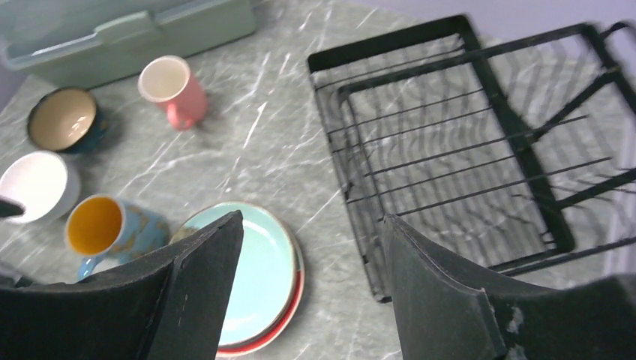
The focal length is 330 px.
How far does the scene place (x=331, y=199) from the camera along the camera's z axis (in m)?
0.54

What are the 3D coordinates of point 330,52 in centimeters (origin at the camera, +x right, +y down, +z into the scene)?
(1.1, -21.7, 55.8)

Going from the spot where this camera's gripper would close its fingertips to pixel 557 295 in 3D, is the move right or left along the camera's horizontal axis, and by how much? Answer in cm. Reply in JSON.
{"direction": "right", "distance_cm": 3.6}

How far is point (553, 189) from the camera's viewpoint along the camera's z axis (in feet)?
1.55

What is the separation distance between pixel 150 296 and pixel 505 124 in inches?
22.44

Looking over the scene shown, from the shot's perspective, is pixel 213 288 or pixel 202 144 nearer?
pixel 213 288

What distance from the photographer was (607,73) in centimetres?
31.4

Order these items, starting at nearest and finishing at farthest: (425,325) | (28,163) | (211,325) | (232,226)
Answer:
1. (425,325)
2. (211,325)
3. (232,226)
4. (28,163)

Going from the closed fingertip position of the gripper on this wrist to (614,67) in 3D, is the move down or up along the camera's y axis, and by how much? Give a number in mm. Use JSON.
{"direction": "up", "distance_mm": 125}

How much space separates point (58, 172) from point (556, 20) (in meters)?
0.87

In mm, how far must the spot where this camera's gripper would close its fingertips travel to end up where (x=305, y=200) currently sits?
395

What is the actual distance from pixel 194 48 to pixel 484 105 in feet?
1.80

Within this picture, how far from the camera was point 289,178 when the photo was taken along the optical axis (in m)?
0.56

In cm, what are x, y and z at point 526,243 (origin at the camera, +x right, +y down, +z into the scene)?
(31.2, 10.0, 49.6)

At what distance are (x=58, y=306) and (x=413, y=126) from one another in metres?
0.57

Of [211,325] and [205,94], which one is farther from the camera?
[205,94]

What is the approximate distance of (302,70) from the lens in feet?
2.04

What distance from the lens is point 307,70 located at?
62.1cm

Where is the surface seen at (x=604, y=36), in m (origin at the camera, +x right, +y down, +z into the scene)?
(0.271, -0.137, 0.311)

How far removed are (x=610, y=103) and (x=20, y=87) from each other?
1.13 m

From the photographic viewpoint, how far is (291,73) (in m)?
0.62

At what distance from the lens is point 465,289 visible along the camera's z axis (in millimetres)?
64

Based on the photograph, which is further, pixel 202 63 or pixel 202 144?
pixel 202 63

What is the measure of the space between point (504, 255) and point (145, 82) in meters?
0.63

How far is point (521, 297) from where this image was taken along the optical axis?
0.04m

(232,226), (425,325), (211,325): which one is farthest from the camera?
(232,226)

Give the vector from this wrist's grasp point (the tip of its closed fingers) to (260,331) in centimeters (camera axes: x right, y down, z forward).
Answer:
(-8.0, 18.8, 29.1)
